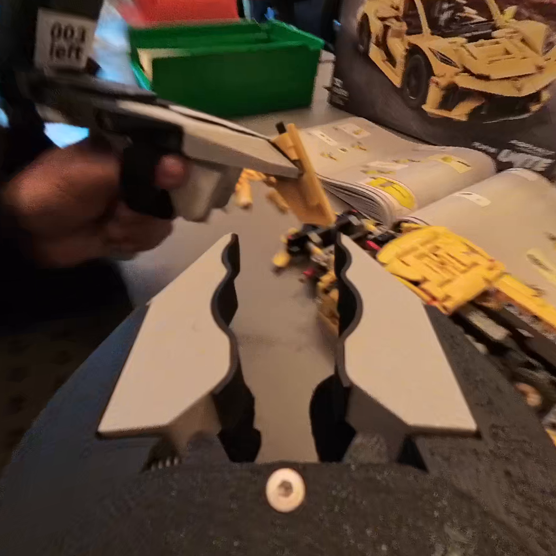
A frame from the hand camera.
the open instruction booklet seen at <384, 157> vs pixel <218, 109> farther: Pixel <218, 109>.
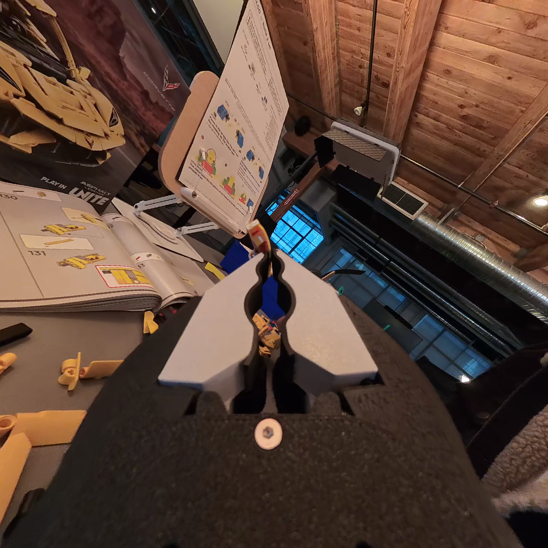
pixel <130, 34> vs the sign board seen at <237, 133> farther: The sign board seen at <237, 133>.
